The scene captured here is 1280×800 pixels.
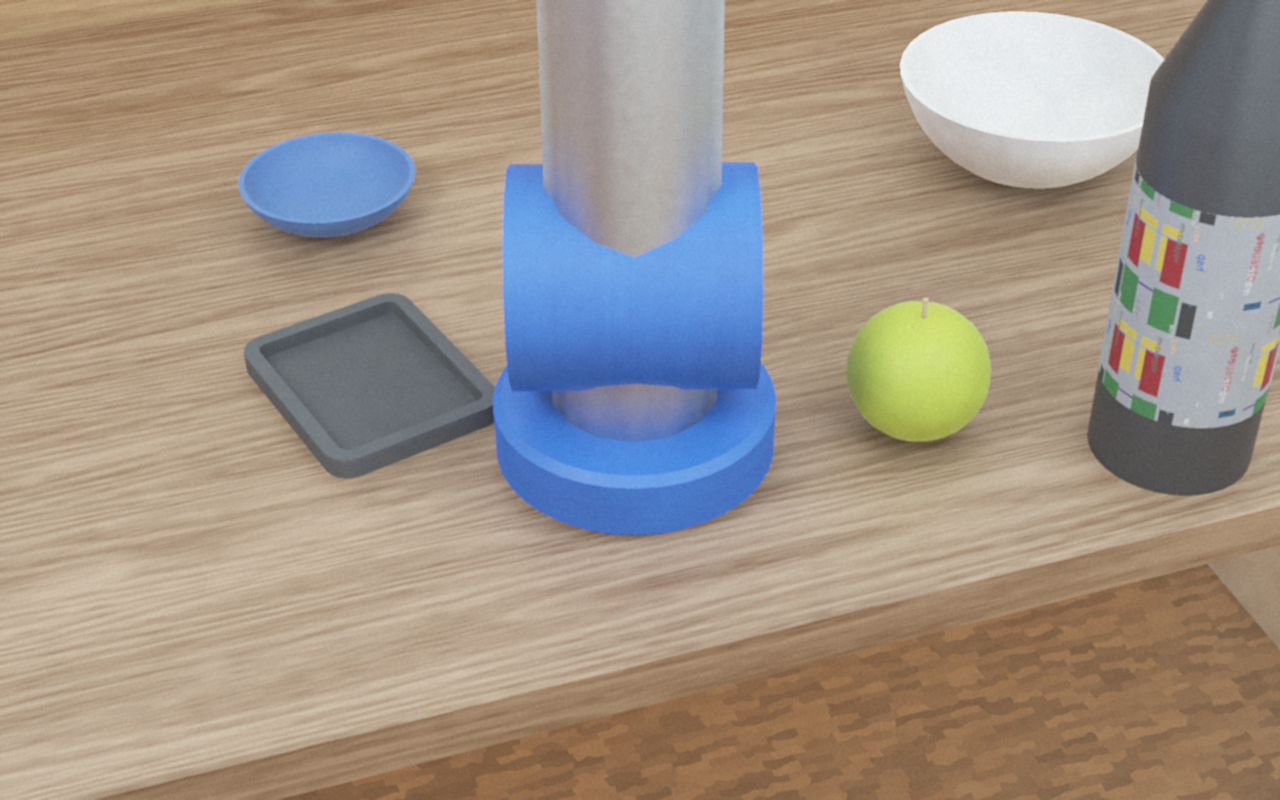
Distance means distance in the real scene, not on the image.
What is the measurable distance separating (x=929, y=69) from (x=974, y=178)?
77 mm

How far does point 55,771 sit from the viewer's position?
73.4 cm

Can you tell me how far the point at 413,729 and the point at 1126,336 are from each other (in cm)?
35.5

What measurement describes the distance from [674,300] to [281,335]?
25.5 centimetres

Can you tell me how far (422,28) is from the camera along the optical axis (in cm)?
123.8

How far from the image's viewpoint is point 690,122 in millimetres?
758

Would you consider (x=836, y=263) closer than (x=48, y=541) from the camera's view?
No

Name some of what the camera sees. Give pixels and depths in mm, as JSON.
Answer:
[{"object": "bowl", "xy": [1030, 95], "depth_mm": 1132}]

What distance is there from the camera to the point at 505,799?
67.86 inches

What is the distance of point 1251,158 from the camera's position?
0.75m

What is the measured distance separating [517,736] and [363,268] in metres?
0.33

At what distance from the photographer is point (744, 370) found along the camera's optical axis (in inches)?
31.67

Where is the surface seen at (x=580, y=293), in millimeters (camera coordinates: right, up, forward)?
(-25, 44, 781)

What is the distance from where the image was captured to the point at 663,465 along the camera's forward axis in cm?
82.5

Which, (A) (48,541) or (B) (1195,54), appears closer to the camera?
(B) (1195,54)

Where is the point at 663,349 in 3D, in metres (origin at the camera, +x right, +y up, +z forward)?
(0.010, 0.021, 0.793)

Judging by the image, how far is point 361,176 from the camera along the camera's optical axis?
1.08 meters

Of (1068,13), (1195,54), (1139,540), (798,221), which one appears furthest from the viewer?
(1068,13)
